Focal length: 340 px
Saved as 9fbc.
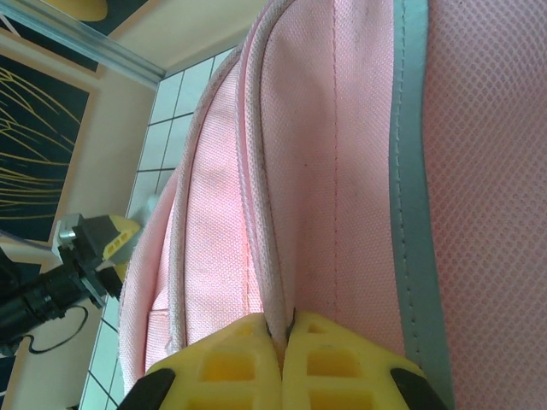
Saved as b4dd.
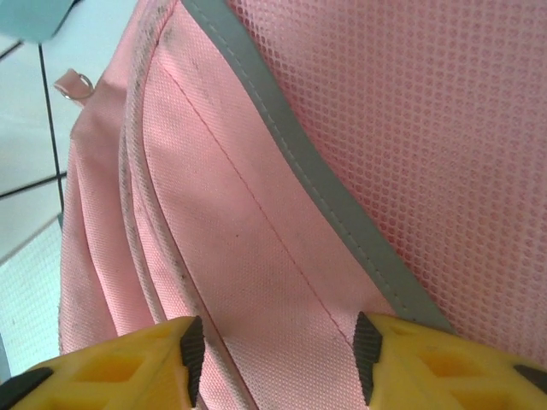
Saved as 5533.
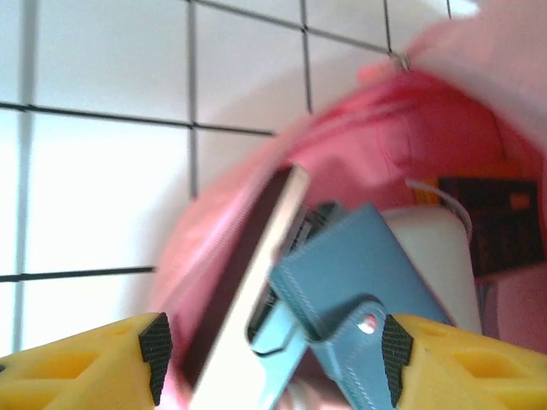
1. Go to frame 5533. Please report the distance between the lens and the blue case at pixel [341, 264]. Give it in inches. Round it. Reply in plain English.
Measured from the camera, the blue case at pixel [341, 264] is 7 inches away.
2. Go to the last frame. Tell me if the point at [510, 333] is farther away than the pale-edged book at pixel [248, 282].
Yep.
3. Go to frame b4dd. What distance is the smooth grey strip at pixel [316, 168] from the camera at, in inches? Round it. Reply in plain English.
Looking through the camera, the smooth grey strip at pixel [316, 168] is about 3 inches away.
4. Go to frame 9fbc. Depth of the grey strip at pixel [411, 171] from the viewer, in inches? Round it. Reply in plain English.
The estimated depth of the grey strip at pixel [411, 171] from the camera is 4 inches.
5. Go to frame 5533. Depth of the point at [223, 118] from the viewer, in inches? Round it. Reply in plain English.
The distance between the lens and the point at [223, 118] is 10 inches.
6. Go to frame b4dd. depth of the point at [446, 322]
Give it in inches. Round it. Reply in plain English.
The z-distance from the camera to the point at [446, 322] is 3 inches.
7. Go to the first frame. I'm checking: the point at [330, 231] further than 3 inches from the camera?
Yep.
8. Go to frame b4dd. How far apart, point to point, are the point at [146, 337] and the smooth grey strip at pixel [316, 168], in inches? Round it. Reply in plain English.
The distance of the point at [146, 337] from the smooth grey strip at pixel [316, 168] is about 2 inches.
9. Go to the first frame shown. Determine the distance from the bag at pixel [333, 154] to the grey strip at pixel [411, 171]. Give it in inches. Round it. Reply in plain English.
Going straight from the bag at pixel [333, 154] to the grey strip at pixel [411, 171] covers 1 inch.
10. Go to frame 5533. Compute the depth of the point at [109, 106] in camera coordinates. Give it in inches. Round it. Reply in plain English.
The image puts the point at [109, 106] at a depth of 9 inches.
